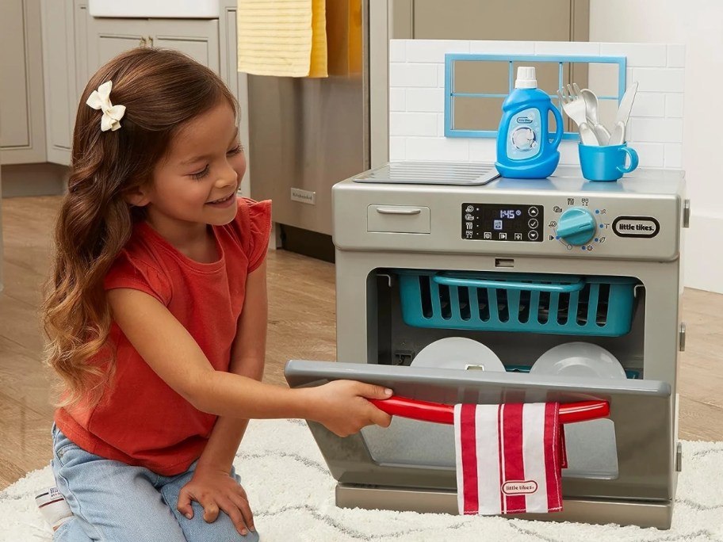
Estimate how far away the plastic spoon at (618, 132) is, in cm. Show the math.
Edge pixels: (617, 121), (617, 145)
Real size across the view ≈ 2.7 cm
Size in the image = 145 - 121 = 24 px
Focal length ≈ 2210 px
Distance = focal length × real size / size in the image = 2210 × 2.7 / 24 = 248.6 cm
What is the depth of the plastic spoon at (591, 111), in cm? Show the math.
Edge pixels: (577, 85), (599, 145)
Real size across the view ≈ 7.2 cm
Size in the image = √((599 - 577)² + (145 - 85)²) = 64 px
Distance = focal length × real size / size in the image = 2210 × 7.2 / 64 = 248.6 cm
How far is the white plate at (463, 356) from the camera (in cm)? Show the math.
Edge pixels: (411, 363), (505, 369)
Real size across the view ≈ 10.6 cm
Size in the image = √((505 - 411)² + (369 - 363)²) = 94 px
Distance = focal length × real size / size in the image = 2210 × 10.6 / 94 = 249.2 cm
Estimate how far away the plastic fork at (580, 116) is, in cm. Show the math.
Edge pixels: (566, 85), (599, 143)
Real size across the view ≈ 7.6 cm
Size in the image = √((599 - 566)² + (143 - 85)²) = 67 px
Distance = focal length × real size / size in the image = 2210 × 7.6 / 67 = 250.7 cm
